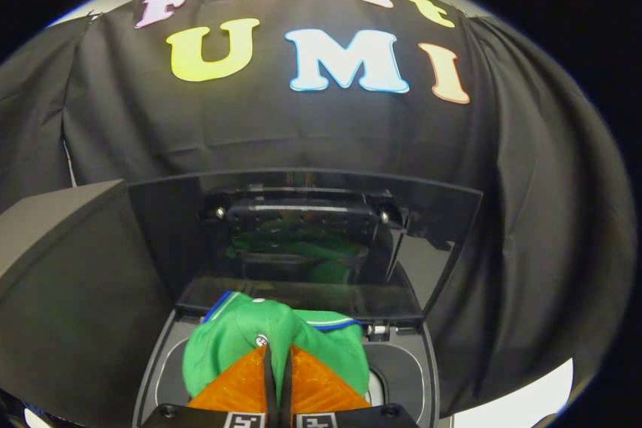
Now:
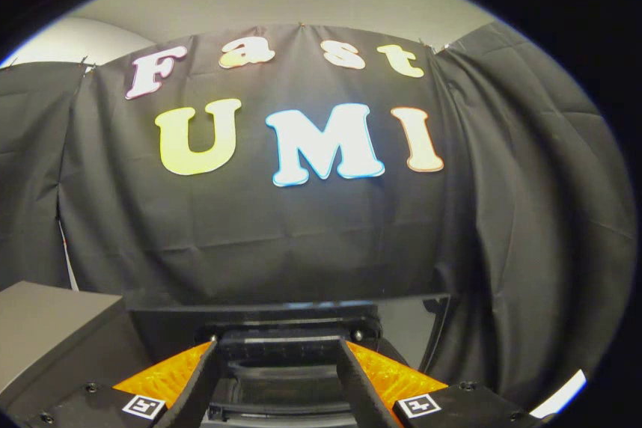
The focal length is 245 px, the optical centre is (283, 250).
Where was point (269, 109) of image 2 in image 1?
[289, 27]
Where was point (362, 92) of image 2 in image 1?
[389, 25]
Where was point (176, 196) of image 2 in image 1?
[187, 102]
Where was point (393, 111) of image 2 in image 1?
[422, 45]
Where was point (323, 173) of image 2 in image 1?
[344, 82]
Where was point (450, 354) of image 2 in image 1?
[453, 290]
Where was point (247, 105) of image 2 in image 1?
[265, 23]
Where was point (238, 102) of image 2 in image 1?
[256, 21]
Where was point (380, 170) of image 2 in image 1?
[404, 88]
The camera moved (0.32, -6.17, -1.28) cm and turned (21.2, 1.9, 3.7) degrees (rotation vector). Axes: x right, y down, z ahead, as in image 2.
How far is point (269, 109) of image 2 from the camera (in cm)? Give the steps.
Match in image 1: (289, 27)
Lens distortion: too large to triangulate
Depth by eye ≈ 71.0 cm
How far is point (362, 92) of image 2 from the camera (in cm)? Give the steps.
Match in image 1: (389, 25)
Lens distortion: too large to triangulate
Depth by eye ≈ 67.1 cm
